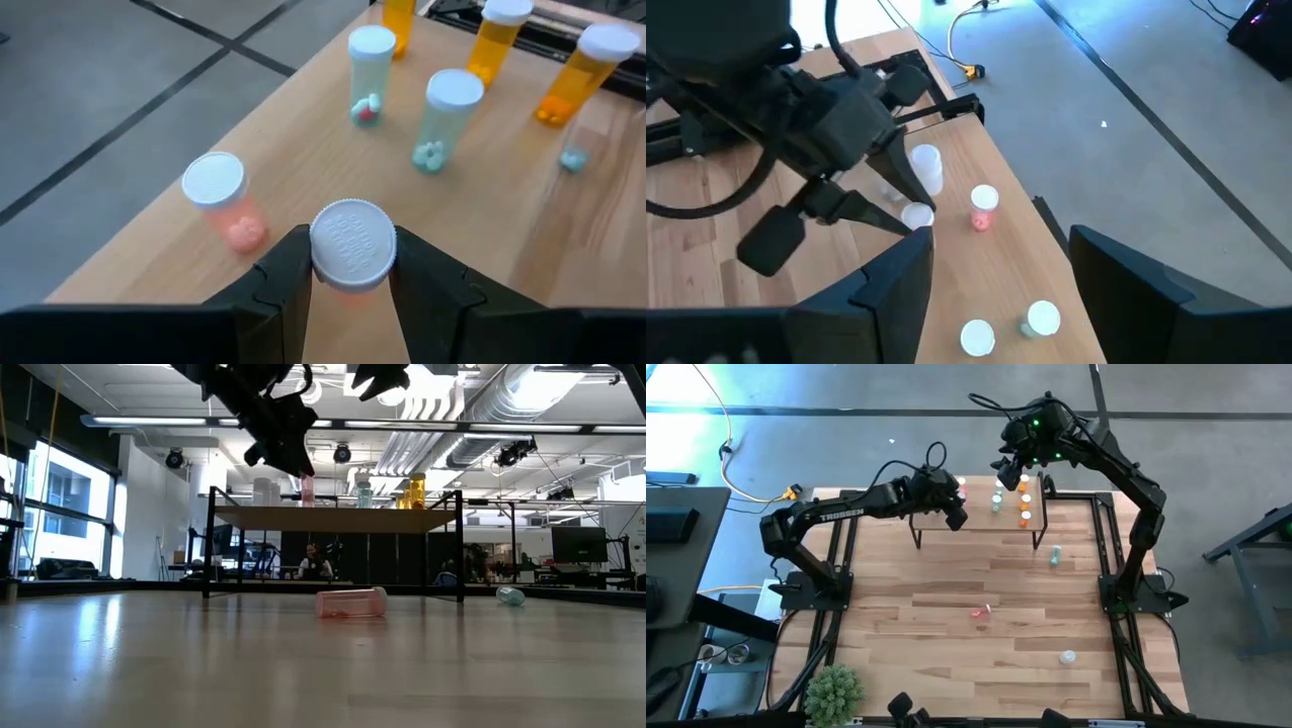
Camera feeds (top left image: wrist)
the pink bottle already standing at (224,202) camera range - 13.3 cm
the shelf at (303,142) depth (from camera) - 22.2 cm
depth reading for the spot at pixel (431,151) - 19.6 cm
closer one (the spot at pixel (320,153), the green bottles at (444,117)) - The green bottles at (444,117)
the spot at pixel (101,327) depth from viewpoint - 3.4 cm
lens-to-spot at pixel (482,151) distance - 21.3 cm
